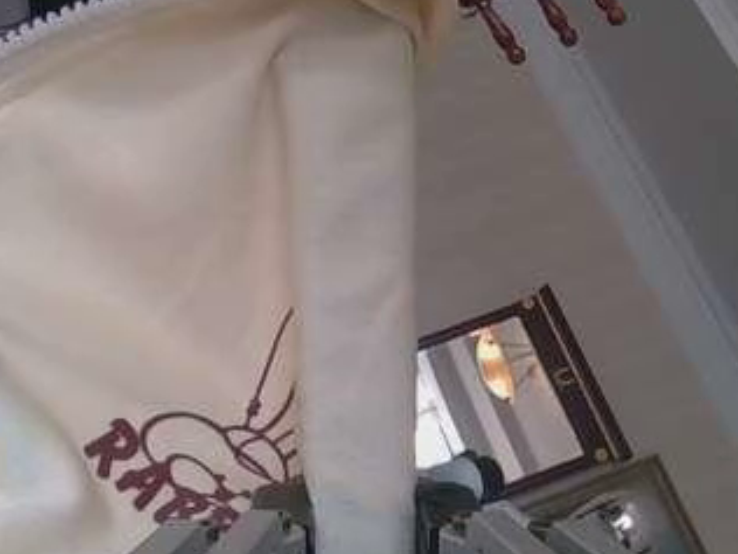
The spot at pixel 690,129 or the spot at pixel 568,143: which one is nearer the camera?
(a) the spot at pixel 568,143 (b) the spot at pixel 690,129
(b) the spot at pixel 690,129
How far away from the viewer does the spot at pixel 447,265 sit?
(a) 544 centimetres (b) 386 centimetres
(b) 386 centimetres
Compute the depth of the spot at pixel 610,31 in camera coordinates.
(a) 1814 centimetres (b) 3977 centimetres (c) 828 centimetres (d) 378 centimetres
(d) 378 centimetres
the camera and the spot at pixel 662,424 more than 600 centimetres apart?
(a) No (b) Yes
(a) No
